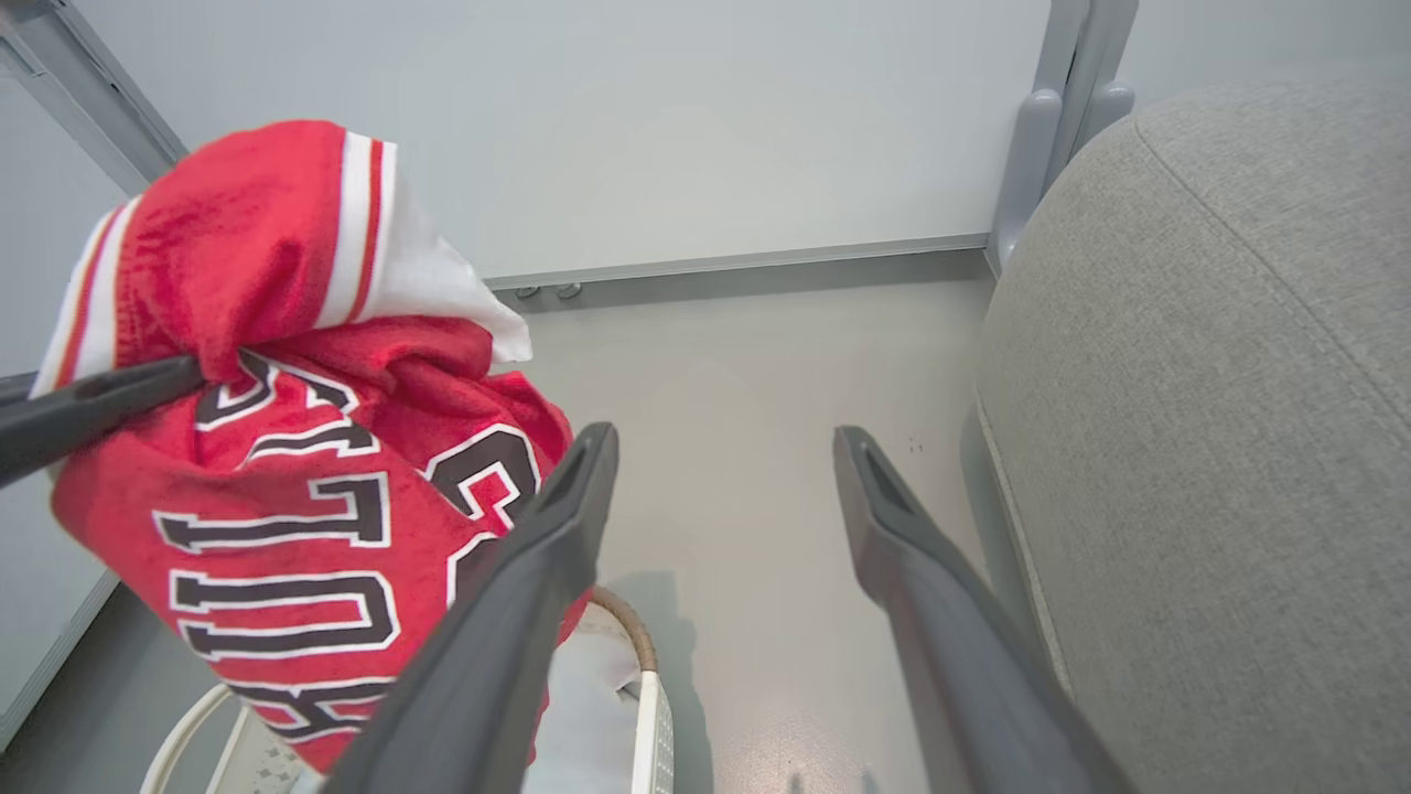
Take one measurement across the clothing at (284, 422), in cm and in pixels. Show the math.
True size ≈ 13.8 cm
Edge pixels: (128, 584), (452, 250)
Size in pixels = sqrt((452 - 128)^2 + (584 - 250)^2) = 465 px
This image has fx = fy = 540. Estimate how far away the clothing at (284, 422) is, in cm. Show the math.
Depth = focal length * true size / size in pixels = 540 * 13.8 / 465 = 16.0 cm
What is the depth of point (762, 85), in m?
0.54
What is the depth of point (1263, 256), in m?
0.20
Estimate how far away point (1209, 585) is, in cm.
19.1
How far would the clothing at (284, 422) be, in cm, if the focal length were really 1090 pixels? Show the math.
Depth = focal length * true size / size in pixels = 1090 * 13.8 / 465 = 32.3 cm
